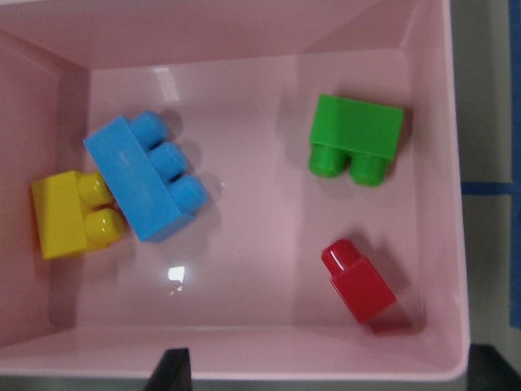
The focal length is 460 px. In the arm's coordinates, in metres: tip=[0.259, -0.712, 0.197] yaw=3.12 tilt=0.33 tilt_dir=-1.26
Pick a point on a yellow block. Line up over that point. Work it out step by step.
Yellow block: at (73, 222)
Where the gripper would land: (339, 316)
Gap right in the picture ≈ -0.200 m
Gap up in the picture ≈ 0.076 m
Picture right, in the arm's axes = (cos(yaw), sin(yaw)) = (cos(3.12), sin(3.12)) = (-1.000, 0.022)
Picture up, in the arm's axes = (-sin(yaw), cos(yaw)) = (-0.022, -1.000)
Move = gap right × picture right + gap up × picture up = -0.200 × (-1.000, 0.022) + 0.076 × (-0.022, -1.000) = (0.198, -0.080) m
Target = tip + move = (0.259, -0.712) + (0.198, -0.080) = (0.457, -0.792) m
Distance to move = √(0.198² + (-0.080)²) = 0.214 m
Already lined up (within 0.02 m)? 0.214 ≥ 0.02, so no
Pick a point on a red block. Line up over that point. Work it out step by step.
Red block: at (363, 290)
Where the gripper would land: (339, 316)
Gap right in the picture ≈ 0.019 m
Gap up in the picture ≈ 0.020 m
Picture right, in the arm's axes = (cos(yaw), sin(yaw)) = (cos(3.12), sin(3.12)) = (-1.000, 0.022)
Picture up, in the arm's axes = (-sin(yaw), cos(yaw)) = (-0.022, -1.000)
Move = gap right × picture right + gap up × picture up = 0.019 × (-1.000, 0.022) + 0.020 × (-0.022, -1.000) = (-0.019, -0.020) m
Target = tip + move = (0.259, -0.712) + (-0.019, -0.020) = (0.240, -0.732) m
Distance to move = √((-0.019)² + (-0.020)²) = 0.028 m
Already lined up (within 0.02 m)? 0.028 ≥ 0.02, so no
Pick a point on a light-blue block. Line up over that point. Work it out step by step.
Light-blue block: at (141, 168)
Where the gripper would land: (339, 316)
Gap right in the picture ≈ -0.144 m
Gap up in the picture ≈ 0.115 m
Picture right, in the arm's axes = (cos(yaw), sin(yaw)) = (cos(3.12), sin(3.12)) = (-1.000, 0.022)
Picture up, in the arm's axes = (-sin(yaw), cos(yaw)) = (-0.022, -1.000)
Move = gap right × picture right + gap up × picture up = -0.144 × (-1.000, 0.022) + 0.115 × (-0.022, -1.000) = (0.141, -0.118) m
Target = tip + move = (0.259, -0.712) + (0.141, -0.118) = (0.400, -0.830) m
Distance to move = √(0.141² + (-0.118)²) = 0.184 m
Already lined up (within 0.02 m)? 0.184 ≥ 0.02, so no
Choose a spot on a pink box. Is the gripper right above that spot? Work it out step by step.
Pink box: at (233, 55)
Where the gripper would land: (339, 316)
Gap right in the picture ≈ -0.078 m
Gap up in the picture ≈ 0.213 m
Picture right, in the arm's axes = (cos(yaw), sin(yaw)) = (cos(3.12), sin(3.12)) = (-1.000, 0.022)
Picture up, in the arm's axes = (-sin(yaw), cos(yaw)) = (-0.022, -1.000)
Move = gap right × picture right + gap up × picture up = -0.078 × (-1.000, 0.022) + 0.213 × (-0.022, -1.000) = (0.073, -0.215) m
Target = tip + move = (0.259, -0.712) + (0.073, -0.215) = (0.332, -0.927) m
Distance to move = √(0.073² + (-0.215)²) = 0.227 m
Lined up (within 0.02 m)? 0.227 ≥ 0.02, so no
